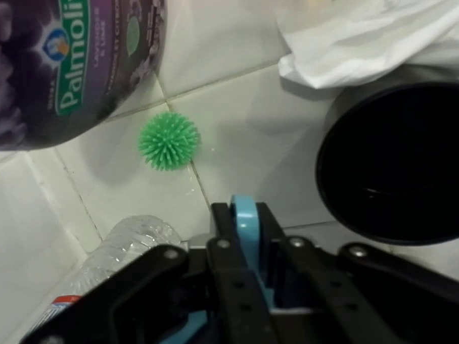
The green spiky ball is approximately 3.7 cm in width.
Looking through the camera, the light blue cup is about 15.0 cm away.
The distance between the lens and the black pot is 20.3 cm.
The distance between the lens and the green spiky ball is 23.4 cm.
